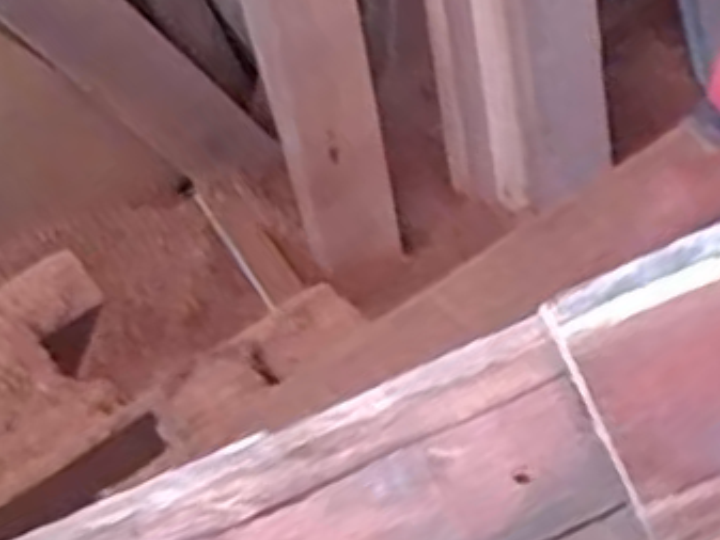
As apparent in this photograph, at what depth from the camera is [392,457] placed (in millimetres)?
262

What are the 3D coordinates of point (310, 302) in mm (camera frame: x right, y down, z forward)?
(-24, 15, 592)

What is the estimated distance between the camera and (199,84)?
4.799ft

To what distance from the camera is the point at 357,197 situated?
1.43 metres

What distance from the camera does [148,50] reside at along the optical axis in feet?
4.63

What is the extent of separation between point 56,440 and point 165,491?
0.993 ft

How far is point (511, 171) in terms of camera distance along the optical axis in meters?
1.44

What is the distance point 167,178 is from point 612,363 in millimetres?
1259

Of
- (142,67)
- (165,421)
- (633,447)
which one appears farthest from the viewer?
(142,67)

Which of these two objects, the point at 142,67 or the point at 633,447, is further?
the point at 142,67

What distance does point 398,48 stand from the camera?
63.92 inches

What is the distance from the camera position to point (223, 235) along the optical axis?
4.720 feet

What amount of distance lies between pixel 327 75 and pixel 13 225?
0.39 m

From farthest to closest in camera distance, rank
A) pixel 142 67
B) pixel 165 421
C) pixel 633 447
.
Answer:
pixel 142 67 > pixel 165 421 > pixel 633 447

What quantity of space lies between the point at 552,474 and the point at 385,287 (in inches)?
47.42

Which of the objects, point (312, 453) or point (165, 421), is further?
point (165, 421)

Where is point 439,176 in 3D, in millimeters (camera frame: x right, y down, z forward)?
(107, -128, 1652)

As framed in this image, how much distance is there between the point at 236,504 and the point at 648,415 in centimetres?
8.7

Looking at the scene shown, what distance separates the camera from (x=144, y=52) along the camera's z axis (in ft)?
4.61

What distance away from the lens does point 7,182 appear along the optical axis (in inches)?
53.63

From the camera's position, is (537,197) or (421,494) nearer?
(421,494)

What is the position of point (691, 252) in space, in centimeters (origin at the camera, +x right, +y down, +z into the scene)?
(6.9, -0.4, 25.7)

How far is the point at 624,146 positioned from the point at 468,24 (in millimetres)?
358
